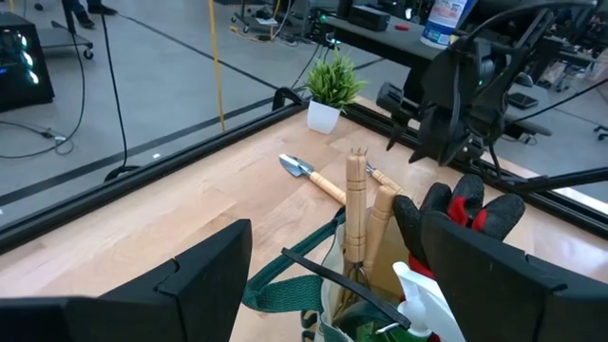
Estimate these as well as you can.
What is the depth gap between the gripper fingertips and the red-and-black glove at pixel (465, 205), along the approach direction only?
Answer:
I'd say 0.131 meters.
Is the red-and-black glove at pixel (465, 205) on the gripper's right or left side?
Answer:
Looks like right.
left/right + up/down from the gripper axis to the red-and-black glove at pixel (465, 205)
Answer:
Go 0.119 meters right and 0.055 meters down.
